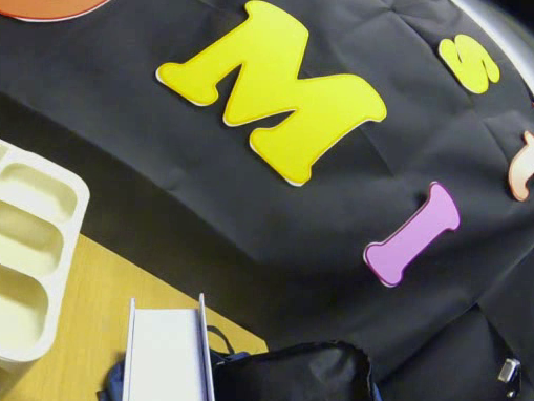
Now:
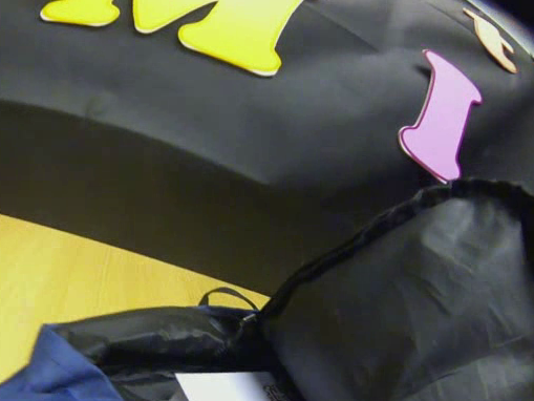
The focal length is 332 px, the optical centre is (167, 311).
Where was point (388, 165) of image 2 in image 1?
[349, 264]
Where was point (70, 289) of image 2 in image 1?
[124, 309]
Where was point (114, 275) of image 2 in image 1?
[146, 299]
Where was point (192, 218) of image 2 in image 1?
[203, 268]
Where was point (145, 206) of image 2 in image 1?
[176, 254]
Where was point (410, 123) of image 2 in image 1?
[380, 240]
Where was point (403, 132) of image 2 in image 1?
[369, 246]
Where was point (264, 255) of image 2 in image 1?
[240, 300]
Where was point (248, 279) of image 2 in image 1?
[223, 311]
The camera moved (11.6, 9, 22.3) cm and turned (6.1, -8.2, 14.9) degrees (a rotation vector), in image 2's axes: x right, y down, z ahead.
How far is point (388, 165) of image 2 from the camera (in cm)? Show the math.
Match in image 1: (349, 264)
Lens distortion: too large to triangulate
Estimated depth ≈ 36.2 cm
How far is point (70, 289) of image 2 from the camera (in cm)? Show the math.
Match in image 1: (124, 309)
Lens distortion: small
Corrected for the turn = (124, 309) rotated by (-6.1, 8.2, -14.9) degrees = (177, 349)
Parallax in x = 177 − 70 = 107 px
Pixels from centre = 177 − 167 = 10 px
Depth = (focal length × move right − pixels from centre × move ahead) / parallax = (332 × 11.6 − 10 × 22.3) / 107 = (3851.2 − 223) / 107 = 3628.2 / 107 = 33.9 cm
